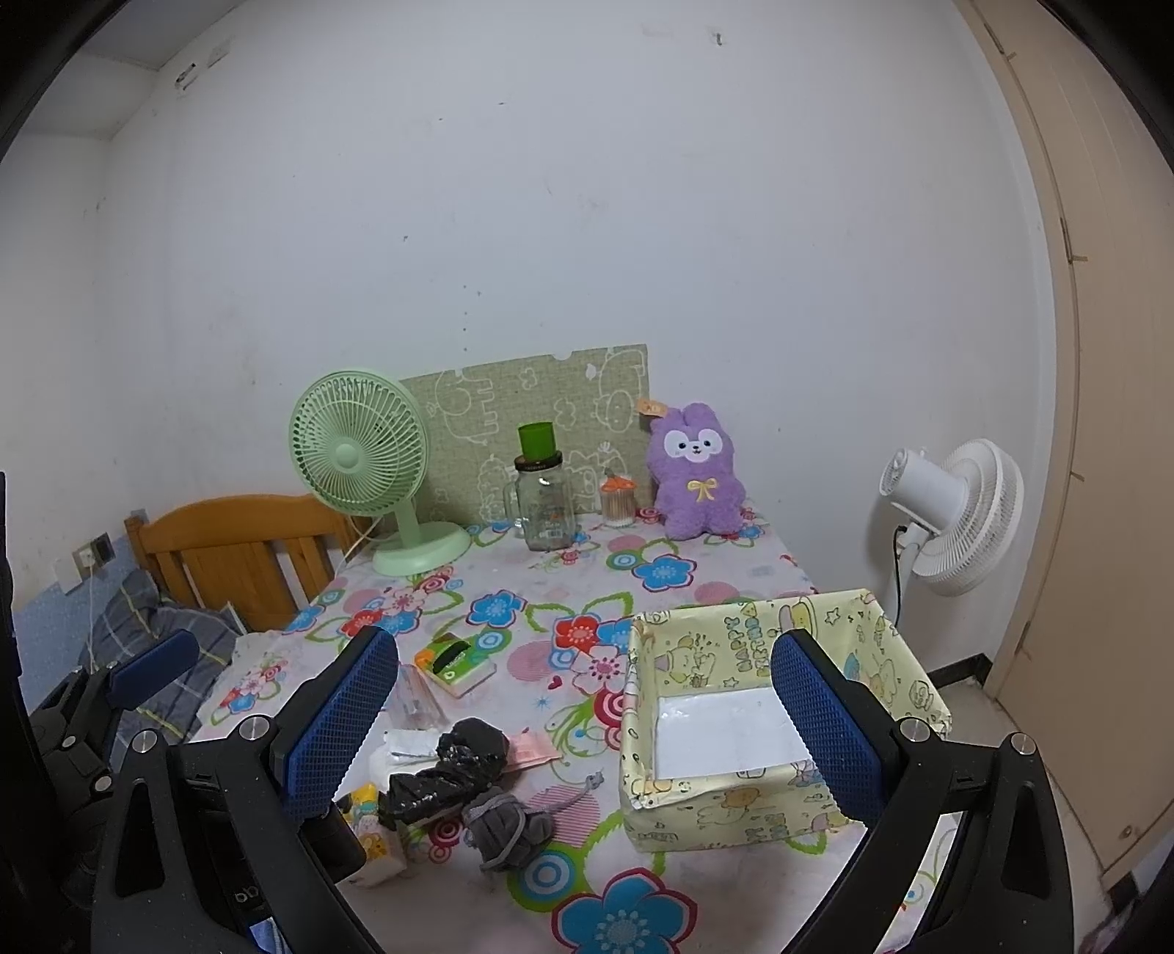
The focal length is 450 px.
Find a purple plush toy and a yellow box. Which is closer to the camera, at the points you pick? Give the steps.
Purple plush toy: pixel (690, 452), depth ≈ 66.4 cm
Yellow box: pixel (695, 650), depth ≈ 33.1 cm
Depths: 33.1 < 66.4
Closer to the camera: yellow box
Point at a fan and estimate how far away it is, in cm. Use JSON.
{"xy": [356, 428], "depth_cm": 53.8}
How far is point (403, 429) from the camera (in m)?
0.56
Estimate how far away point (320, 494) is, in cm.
59.3
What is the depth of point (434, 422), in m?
0.77
